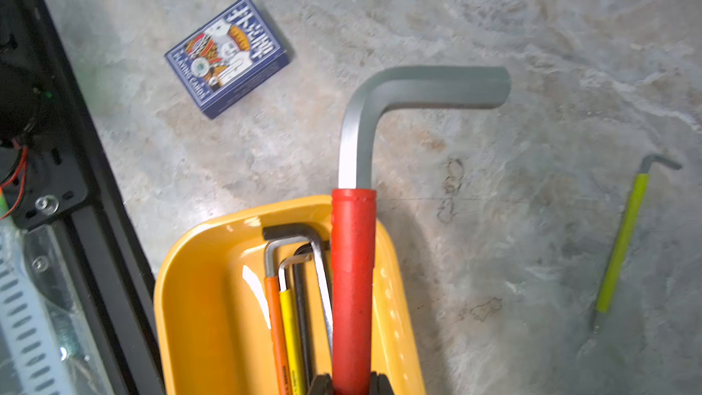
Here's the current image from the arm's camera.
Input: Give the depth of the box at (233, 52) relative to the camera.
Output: 9.5 inches
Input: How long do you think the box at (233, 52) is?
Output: 3.4 inches
